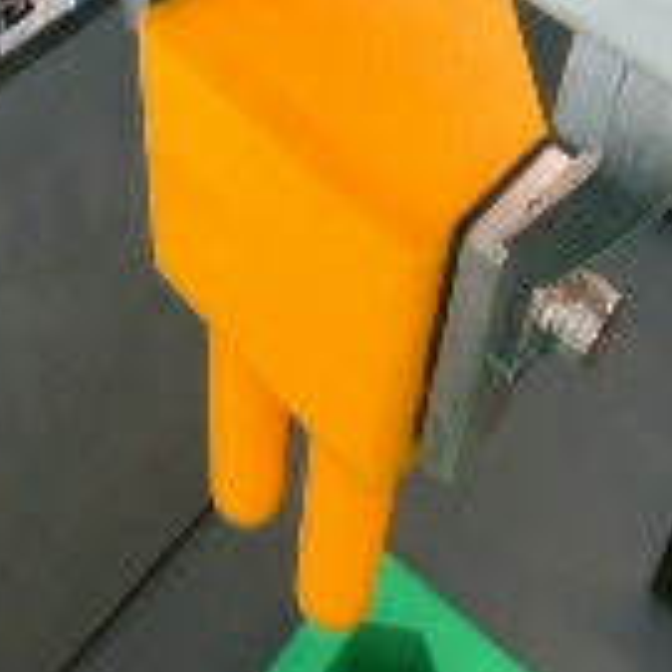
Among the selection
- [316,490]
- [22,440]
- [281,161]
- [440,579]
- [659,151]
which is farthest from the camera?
[440,579]

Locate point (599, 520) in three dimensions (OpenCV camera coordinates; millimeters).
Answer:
(148, 79, 448)

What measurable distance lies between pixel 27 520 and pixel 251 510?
244mm

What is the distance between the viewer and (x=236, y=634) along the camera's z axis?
410mm

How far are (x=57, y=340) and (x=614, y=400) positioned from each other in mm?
334

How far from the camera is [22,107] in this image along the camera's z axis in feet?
1.349

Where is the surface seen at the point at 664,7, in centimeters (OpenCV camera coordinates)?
(2.9, -2.2, 7.5)

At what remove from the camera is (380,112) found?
0.135 m

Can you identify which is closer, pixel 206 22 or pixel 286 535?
pixel 206 22

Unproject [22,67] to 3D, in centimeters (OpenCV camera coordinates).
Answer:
(-17.4, -11.2, 42.8)

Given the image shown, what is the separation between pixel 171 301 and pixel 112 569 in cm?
12.0

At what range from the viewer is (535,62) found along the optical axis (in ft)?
2.096

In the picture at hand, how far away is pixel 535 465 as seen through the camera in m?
0.470

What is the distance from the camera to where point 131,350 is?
0.431 metres

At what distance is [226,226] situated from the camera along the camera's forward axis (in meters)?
0.145

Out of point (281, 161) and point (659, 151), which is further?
point (281, 161)

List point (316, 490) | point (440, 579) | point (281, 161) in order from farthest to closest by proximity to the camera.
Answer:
point (440, 579), point (316, 490), point (281, 161)

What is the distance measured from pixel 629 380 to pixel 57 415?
13.66 inches

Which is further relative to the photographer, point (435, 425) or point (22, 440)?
point (22, 440)

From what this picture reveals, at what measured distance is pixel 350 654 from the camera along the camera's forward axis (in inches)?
14.42

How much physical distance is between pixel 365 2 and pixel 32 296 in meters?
0.302

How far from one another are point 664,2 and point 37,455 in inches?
14.86

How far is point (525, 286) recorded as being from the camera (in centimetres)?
11.7
